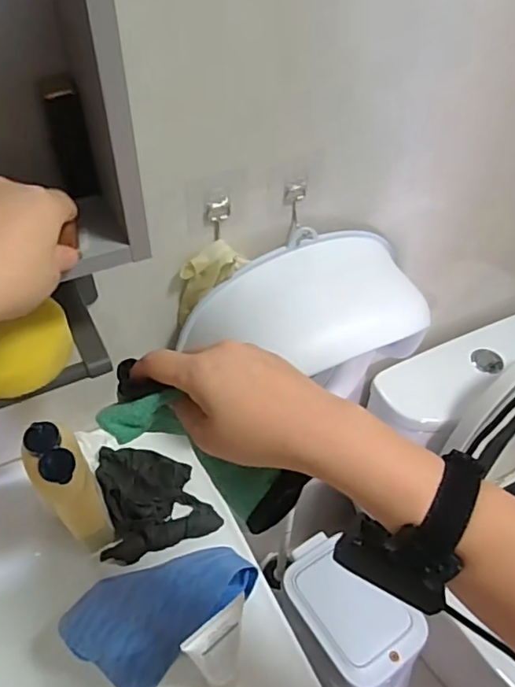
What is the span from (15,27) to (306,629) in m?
1.05

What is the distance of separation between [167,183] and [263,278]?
5.83 inches

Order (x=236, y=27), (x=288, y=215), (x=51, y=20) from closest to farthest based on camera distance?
(x=51, y=20)
(x=236, y=27)
(x=288, y=215)

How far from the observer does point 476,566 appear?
29.0cm

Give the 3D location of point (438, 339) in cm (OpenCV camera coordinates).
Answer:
(36.7, -0.7, 113.2)

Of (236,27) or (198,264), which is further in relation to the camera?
(198,264)

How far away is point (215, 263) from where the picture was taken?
604mm

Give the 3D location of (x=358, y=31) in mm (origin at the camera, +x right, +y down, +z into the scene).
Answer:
(96, -294, 540)

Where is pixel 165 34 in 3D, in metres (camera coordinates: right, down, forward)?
(-0.078, -0.260, 0.483)

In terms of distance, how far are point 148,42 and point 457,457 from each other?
415mm

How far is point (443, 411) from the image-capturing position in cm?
99.0

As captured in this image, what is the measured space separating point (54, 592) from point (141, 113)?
54.7 centimetres

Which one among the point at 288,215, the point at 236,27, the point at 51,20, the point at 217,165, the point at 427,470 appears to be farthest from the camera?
the point at 288,215

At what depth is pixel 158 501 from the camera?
0.66 m

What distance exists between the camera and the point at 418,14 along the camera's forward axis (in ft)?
1.81

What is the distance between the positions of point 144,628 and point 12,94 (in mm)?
496

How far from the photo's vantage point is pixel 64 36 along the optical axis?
0.38 m

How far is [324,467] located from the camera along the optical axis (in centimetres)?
30.5

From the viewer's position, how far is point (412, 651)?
1.03m

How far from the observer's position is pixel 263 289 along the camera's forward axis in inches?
24.86

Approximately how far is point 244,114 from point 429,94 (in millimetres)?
224

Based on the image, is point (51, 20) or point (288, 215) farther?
point (288, 215)

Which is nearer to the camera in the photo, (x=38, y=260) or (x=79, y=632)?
(x=38, y=260)
